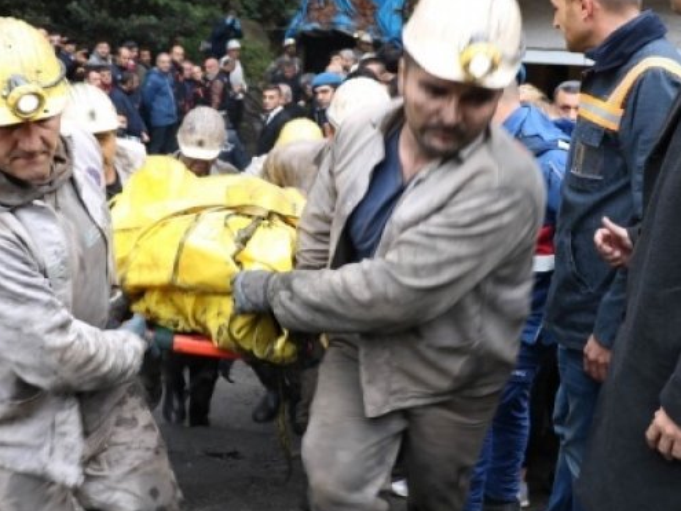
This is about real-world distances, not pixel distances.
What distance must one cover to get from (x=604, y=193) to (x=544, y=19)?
327 inches

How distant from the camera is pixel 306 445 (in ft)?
11.3

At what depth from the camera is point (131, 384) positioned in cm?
371

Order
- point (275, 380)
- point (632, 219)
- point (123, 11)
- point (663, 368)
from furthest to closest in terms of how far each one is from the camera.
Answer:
point (123, 11) → point (275, 380) → point (632, 219) → point (663, 368)

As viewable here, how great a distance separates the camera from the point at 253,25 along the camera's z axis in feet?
80.0

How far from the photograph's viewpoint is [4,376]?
10.4 feet

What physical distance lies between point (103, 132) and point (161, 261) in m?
1.58

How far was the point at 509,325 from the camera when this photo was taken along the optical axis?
137 inches

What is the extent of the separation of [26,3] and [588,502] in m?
18.4

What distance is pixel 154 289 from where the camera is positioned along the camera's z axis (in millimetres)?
4075

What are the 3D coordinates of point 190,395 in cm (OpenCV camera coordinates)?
(-88, 83, 610)

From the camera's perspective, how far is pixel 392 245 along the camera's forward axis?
10.4 ft

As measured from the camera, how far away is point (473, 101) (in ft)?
10.2

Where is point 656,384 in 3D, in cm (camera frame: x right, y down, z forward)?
(80, 33, 272)

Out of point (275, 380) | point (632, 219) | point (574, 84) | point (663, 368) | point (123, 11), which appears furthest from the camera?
point (123, 11)

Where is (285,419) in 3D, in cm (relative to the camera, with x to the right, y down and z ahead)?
(-24, 73, 462)

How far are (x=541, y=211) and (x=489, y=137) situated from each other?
0.29 meters

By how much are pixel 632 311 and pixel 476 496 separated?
2159 mm

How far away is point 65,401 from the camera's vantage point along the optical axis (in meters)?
3.30

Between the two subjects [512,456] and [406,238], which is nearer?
[406,238]

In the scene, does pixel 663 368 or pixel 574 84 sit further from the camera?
pixel 574 84

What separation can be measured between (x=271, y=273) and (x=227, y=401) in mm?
3361

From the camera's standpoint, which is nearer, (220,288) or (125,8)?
(220,288)
